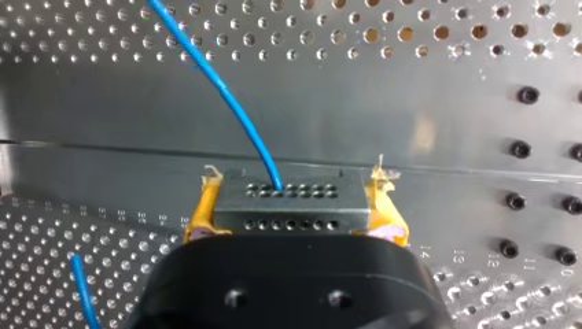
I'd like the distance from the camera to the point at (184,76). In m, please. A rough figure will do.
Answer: approx. 0.30 m
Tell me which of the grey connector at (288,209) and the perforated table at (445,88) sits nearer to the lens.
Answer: the grey connector
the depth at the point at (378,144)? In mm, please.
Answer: approx. 262 mm
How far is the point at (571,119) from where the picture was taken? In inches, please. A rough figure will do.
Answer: approx. 9 in
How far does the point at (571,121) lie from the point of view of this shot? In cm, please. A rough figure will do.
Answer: approx. 22 cm
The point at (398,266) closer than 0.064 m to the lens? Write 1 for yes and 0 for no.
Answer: 0
